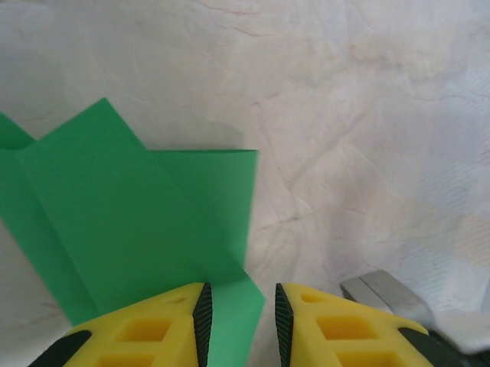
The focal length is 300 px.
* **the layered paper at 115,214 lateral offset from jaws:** 0.035 m left
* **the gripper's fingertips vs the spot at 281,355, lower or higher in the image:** higher
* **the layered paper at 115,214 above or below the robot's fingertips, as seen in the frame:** above
